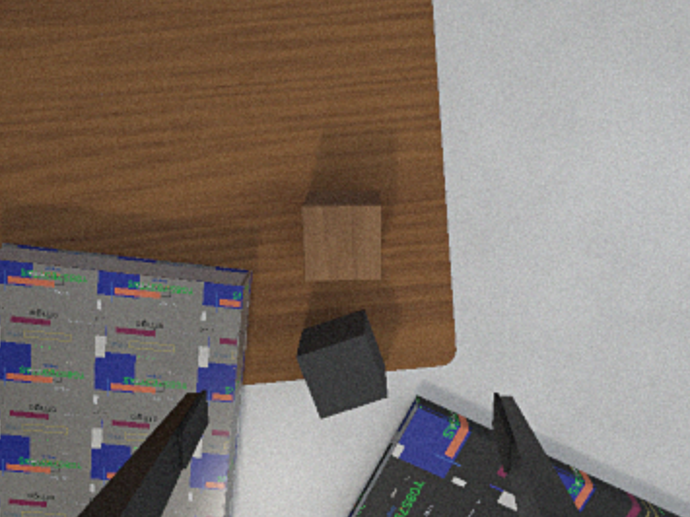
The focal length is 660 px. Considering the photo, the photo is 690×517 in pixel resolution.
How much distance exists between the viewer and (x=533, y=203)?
1.321ft

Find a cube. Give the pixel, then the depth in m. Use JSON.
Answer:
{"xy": [343, 236], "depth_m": 0.365}

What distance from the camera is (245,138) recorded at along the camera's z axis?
0.394 metres

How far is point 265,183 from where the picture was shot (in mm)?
401

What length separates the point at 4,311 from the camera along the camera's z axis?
394 mm

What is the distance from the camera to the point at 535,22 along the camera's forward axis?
0.373 meters

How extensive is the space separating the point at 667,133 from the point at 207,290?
29.2 centimetres

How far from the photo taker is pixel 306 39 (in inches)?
14.86

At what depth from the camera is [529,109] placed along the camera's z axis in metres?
0.387

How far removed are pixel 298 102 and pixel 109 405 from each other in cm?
21.3

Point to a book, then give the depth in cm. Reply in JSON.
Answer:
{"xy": [96, 399], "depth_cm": 40.8}

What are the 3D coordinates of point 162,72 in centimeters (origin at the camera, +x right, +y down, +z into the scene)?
(-10.6, -10.8, 38.5)

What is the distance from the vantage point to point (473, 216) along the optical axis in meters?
0.406

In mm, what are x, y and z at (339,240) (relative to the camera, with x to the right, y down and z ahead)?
(-3, -10, 365)
